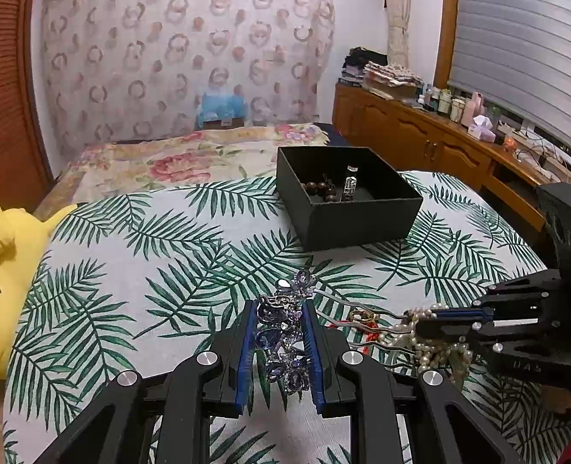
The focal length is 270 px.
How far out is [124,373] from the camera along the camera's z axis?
0.063m

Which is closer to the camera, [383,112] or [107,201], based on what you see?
[107,201]

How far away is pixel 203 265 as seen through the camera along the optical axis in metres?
0.232

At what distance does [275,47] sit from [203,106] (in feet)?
2.380

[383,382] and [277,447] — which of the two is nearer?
[383,382]

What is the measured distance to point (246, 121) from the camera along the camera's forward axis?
6.438 ft

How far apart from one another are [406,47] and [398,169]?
1.089m

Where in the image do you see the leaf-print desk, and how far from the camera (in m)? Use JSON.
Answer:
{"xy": [117, 276], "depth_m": 0.209}

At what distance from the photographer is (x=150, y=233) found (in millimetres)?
259

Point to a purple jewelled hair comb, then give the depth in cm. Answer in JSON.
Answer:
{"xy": [285, 336], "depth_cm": 11.6}

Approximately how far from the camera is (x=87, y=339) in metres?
0.156

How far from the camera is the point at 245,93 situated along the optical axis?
1.840m

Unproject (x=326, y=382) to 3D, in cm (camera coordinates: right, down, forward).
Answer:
(1.3, 4.6, 7.1)

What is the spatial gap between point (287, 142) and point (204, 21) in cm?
122.0

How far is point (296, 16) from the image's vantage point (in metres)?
1.539

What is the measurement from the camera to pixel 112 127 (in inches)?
62.35

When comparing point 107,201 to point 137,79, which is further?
point 137,79

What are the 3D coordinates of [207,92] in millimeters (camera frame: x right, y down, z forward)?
(-580, -1059, 1747)

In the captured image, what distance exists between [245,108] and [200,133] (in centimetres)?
72.8
